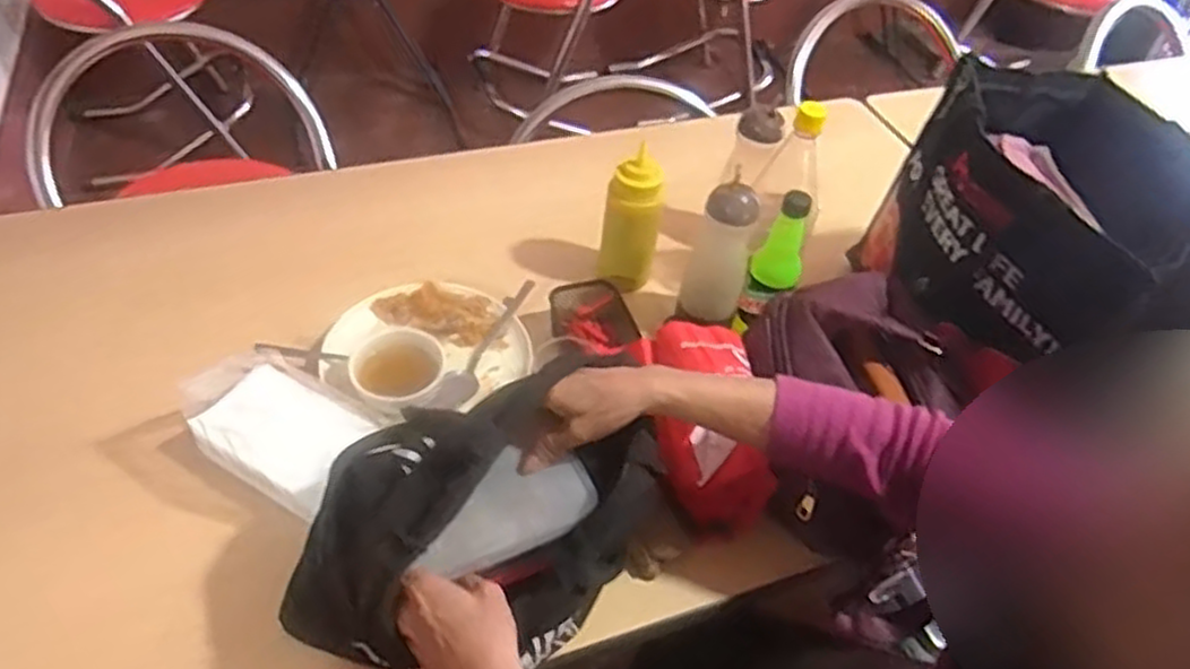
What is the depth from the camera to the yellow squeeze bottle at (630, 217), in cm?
99.4
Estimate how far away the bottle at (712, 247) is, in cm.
94.1
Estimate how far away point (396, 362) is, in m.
0.855
